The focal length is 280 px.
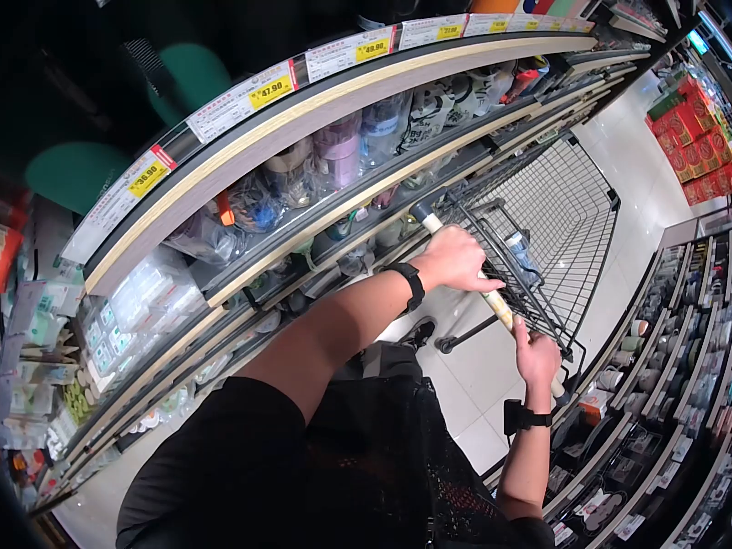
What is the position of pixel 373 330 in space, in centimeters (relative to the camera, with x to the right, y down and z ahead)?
(0.8, 6.7, 34.0)

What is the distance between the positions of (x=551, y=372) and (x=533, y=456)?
154 millimetres

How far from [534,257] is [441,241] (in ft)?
2.514

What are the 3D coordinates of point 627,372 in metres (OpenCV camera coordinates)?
(1.498, 0.575, 1.032)

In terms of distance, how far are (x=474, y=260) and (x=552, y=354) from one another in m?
0.231

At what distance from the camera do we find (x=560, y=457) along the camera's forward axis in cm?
106.3

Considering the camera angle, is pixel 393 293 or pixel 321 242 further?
pixel 321 242

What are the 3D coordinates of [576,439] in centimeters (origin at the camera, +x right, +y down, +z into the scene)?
(119.7, 96.6, 107.9)

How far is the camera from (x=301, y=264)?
87.6 cm

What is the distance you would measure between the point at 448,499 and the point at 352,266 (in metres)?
0.913

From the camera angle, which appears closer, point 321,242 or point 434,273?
point 434,273

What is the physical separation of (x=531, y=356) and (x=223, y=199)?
0.531 m

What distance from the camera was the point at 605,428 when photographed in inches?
34.17

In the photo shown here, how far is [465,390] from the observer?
4.562 ft

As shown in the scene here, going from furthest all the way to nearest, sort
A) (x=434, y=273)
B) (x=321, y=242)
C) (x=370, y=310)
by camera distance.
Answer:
(x=321, y=242)
(x=434, y=273)
(x=370, y=310)

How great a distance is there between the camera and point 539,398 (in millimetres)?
381

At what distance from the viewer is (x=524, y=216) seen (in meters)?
1.003

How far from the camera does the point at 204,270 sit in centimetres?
50.2

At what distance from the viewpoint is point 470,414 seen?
55.40 inches

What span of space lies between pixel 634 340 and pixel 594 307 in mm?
389

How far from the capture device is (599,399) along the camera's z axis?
1.082 m

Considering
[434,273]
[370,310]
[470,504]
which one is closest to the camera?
[470,504]
